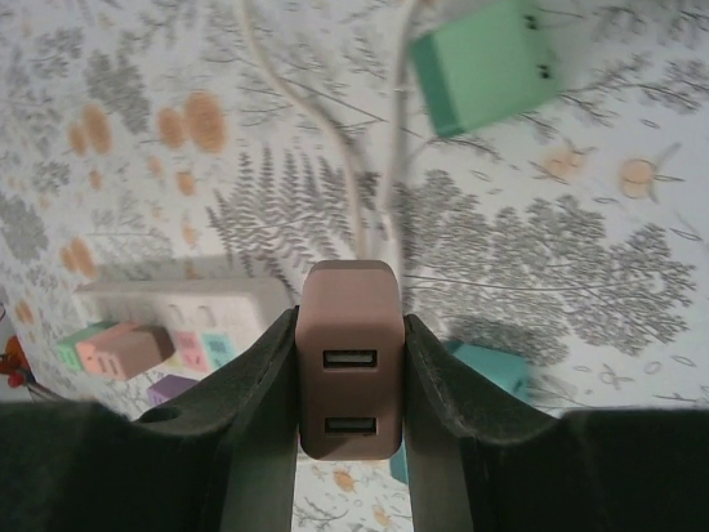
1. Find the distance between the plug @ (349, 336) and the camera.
Around 12 cm.
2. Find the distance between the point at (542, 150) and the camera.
Around 21 cm.
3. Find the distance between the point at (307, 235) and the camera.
Around 31 cm.
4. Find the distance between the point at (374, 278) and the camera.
Around 13 cm.
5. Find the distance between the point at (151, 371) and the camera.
Around 53 cm.
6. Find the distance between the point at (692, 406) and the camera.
Around 21 cm.
